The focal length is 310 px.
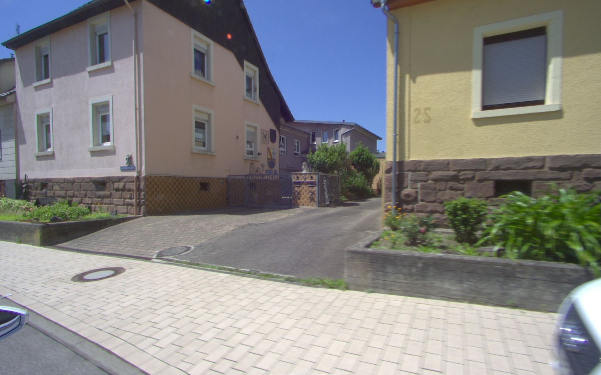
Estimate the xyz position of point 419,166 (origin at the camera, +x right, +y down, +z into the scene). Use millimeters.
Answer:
(2470, -545, 6395)

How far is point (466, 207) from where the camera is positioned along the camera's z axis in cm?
485

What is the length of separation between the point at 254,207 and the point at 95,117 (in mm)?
6857

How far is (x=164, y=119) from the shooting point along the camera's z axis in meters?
11.0

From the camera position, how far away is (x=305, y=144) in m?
28.5

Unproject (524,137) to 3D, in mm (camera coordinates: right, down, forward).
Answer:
(4116, -989, 5652)

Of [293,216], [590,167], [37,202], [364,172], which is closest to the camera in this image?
[590,167]

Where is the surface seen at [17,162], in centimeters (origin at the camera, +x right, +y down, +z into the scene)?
(-1298, -136, 1404)

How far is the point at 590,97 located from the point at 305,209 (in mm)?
7982

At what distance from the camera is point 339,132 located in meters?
26.8

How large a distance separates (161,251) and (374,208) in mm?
7766

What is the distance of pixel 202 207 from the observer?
41.3 ft

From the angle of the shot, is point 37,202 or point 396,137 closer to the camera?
point 396,137

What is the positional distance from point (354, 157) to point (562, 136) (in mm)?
13271

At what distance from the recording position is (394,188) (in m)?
6.49

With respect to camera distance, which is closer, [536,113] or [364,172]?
[536,113]

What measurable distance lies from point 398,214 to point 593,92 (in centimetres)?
377

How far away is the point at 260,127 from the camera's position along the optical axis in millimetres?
16353

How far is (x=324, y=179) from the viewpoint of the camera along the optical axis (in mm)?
12303

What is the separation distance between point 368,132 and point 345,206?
18.6m

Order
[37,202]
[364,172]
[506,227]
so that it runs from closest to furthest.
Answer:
[506,227] → [37,202] → [364,172]

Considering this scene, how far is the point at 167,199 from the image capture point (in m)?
11.0

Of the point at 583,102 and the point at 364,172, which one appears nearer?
the point at 583,102
